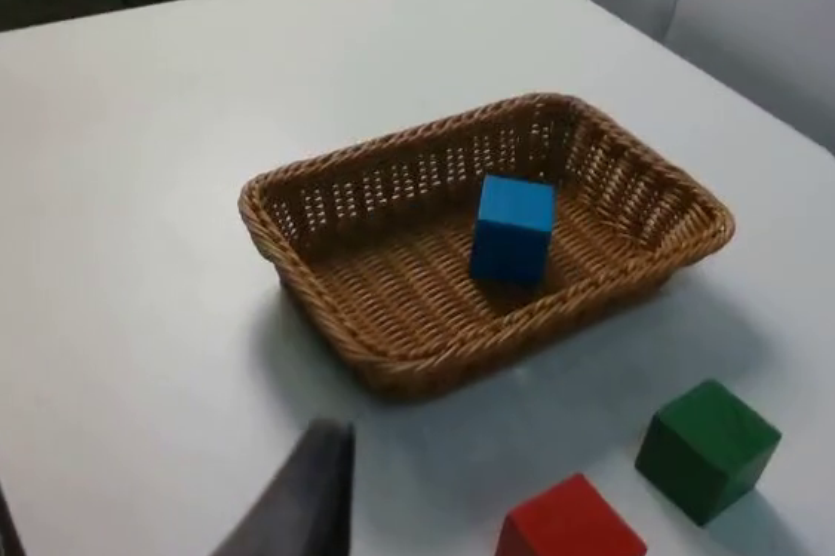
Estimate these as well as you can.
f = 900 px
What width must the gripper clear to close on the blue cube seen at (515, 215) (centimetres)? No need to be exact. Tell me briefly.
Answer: I'd put it at 5cm.
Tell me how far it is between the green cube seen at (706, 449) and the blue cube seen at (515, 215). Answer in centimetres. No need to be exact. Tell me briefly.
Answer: 19cm
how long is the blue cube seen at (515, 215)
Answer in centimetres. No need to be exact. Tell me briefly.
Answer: I'd say 7cm.
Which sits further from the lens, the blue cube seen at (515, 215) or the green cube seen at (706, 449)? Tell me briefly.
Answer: The farther one is the blue cube.
